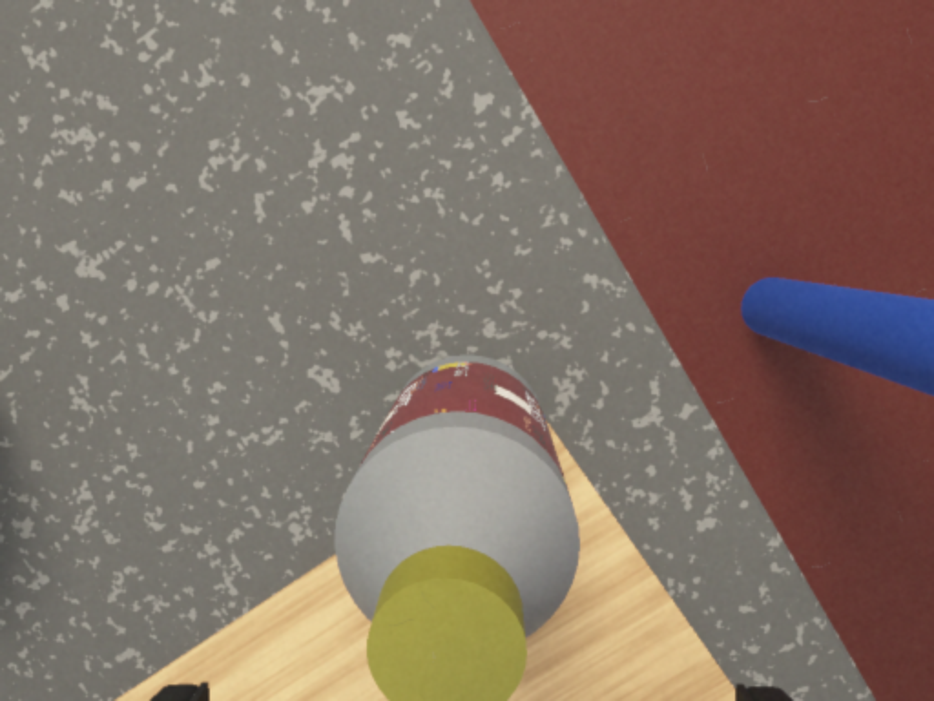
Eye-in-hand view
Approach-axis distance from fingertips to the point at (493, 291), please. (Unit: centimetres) 15.1 centimetres
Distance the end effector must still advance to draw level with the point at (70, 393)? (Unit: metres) 0.155 metres
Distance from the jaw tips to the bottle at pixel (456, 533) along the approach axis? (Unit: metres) 0.026 metres
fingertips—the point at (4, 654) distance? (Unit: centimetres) 27.6 centimetres
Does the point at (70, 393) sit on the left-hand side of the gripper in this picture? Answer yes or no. yes
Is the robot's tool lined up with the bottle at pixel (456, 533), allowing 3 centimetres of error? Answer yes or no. yes
